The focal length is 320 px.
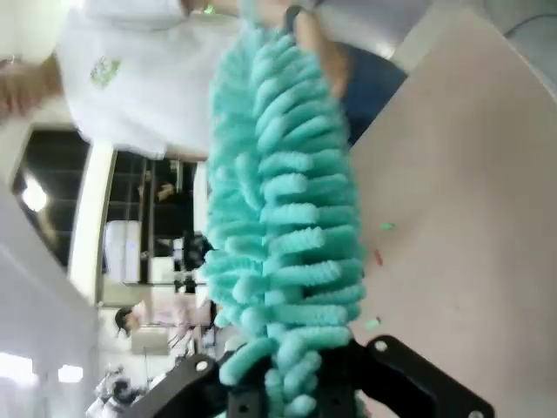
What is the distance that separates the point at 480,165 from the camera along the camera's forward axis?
309 mm

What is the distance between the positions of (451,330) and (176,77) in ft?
2.070

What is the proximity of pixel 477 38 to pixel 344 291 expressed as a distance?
383 mm

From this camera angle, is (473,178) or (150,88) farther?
(150,88)

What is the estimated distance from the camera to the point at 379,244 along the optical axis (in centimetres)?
52.2

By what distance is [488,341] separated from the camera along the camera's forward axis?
0.876 ft

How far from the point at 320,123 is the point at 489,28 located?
1.135ft

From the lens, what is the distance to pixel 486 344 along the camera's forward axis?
27.0cm

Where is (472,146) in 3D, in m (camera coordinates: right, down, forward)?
(0.237, -0.086, 0.322)

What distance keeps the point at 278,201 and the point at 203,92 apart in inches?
21.60

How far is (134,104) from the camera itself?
59.2 centimetres

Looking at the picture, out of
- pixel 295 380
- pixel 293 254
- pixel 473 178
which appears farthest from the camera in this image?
pixel 473 178

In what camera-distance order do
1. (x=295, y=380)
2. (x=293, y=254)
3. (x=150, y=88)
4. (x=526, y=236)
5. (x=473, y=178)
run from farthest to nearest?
(x=150, y=88) → (x=473, y=178) → (x=526, y=236) → (x=293, y=254) → (x=295, y=380)

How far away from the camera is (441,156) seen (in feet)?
1.239

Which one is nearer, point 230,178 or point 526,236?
point 230,178

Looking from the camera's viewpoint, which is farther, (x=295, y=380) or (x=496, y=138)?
(x=496, y=138)

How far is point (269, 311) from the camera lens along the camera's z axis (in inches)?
4.35

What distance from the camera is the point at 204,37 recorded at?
1.792 ft

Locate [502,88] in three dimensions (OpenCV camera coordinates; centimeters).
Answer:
(25.6, -14.6, 26.7)

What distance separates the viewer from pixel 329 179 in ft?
0.400

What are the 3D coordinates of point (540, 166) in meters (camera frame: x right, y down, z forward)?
(0.257, -0.050, 0.226)

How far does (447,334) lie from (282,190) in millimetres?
333

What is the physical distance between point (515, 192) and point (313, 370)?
0.968 ft
